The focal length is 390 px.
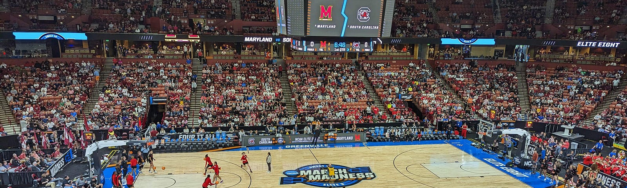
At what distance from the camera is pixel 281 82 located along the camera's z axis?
36.1 meters

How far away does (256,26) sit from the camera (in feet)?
129

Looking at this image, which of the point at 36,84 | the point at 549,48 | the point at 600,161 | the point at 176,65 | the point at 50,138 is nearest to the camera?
the point at 600,161

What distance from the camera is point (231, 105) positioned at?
30.9 m

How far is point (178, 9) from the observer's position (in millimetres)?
39656

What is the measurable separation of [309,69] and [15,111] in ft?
76.7

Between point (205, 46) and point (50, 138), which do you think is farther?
point (205, 46)

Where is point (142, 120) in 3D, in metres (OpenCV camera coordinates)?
(-12.76, 1.94, 28.78)

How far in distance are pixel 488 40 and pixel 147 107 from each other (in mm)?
32419

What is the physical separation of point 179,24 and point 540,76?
3608 centimetres

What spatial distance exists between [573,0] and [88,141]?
4915 cm

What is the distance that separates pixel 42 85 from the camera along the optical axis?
100ft

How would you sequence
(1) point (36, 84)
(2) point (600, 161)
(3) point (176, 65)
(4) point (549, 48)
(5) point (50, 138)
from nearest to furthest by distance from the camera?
(2) point (600, 161) → (5) point (50, 138) → (1) point (36, 84) → (3) point (176, 65) → (4) point (549, 48)

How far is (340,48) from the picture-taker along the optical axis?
20.2 meters

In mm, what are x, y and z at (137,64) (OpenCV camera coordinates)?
(-16093, -2673, 35406)

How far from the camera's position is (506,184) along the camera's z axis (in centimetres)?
1983

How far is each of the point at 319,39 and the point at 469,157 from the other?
42.0 ft

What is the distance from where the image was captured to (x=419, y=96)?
114ft

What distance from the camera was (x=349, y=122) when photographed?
30.1m

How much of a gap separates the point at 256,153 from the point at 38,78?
2014 centimetres

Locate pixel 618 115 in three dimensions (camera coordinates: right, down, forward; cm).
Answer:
(2358, 168, 2989)

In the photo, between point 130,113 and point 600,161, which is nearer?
point 600,161

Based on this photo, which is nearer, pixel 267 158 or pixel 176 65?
pixel 267 158
